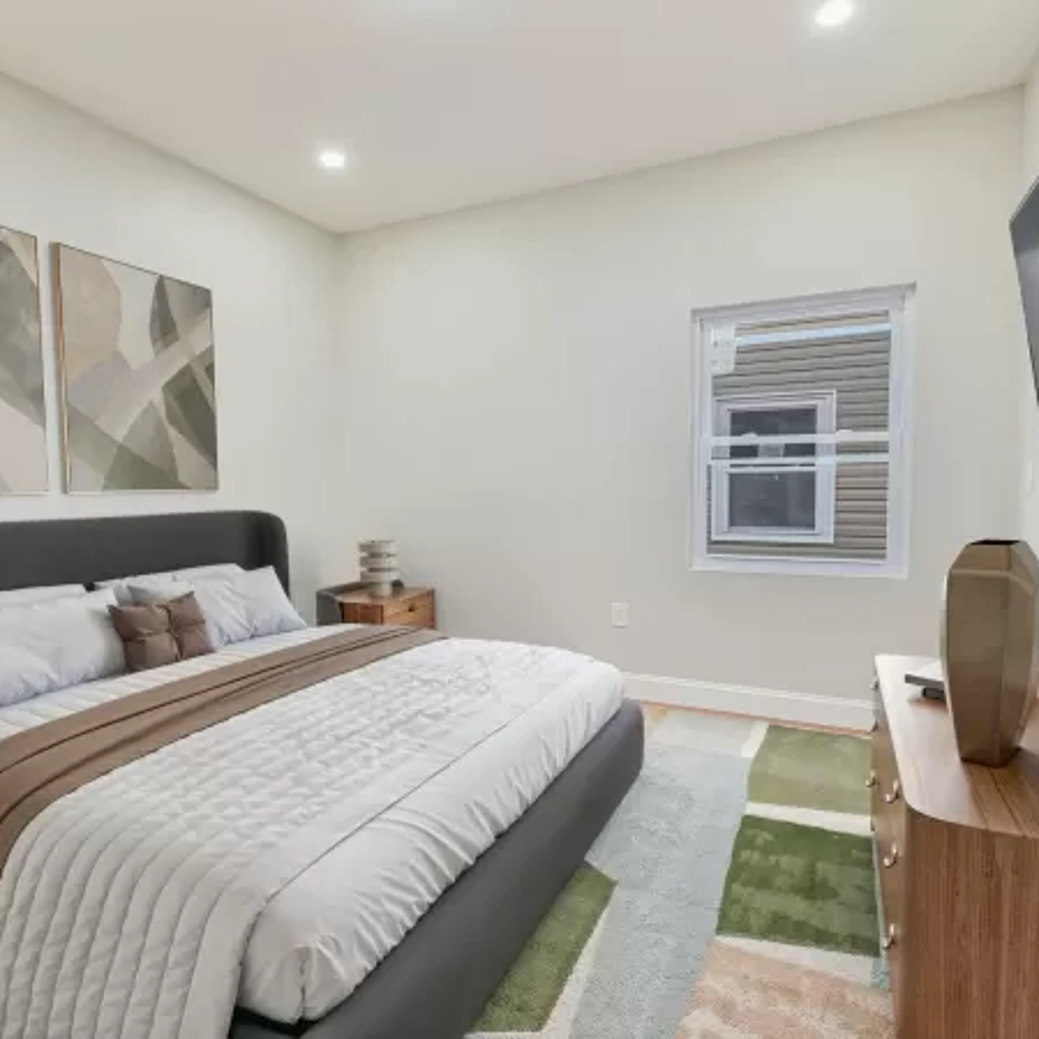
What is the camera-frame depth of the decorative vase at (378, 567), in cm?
424.6
